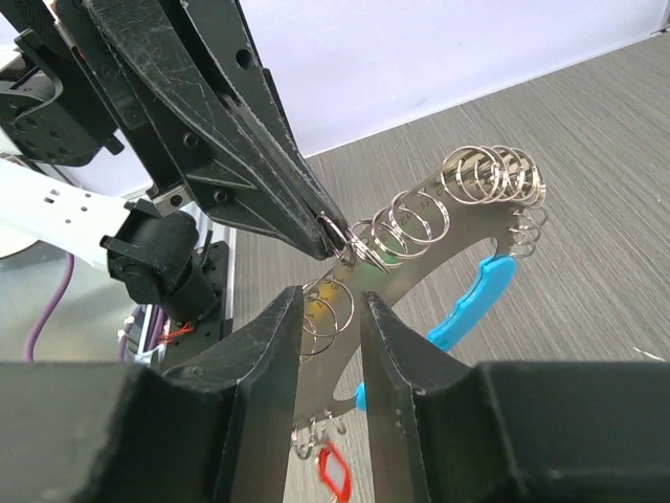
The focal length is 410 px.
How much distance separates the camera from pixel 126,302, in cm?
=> 55.7 cm
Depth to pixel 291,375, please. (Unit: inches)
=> 4.5 in
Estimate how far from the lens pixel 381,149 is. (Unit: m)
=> 0.600 m
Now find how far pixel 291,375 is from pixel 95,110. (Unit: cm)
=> 23.0 cm
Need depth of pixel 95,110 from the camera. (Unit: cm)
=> 25.3 cm
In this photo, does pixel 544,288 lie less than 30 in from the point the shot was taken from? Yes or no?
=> Yes
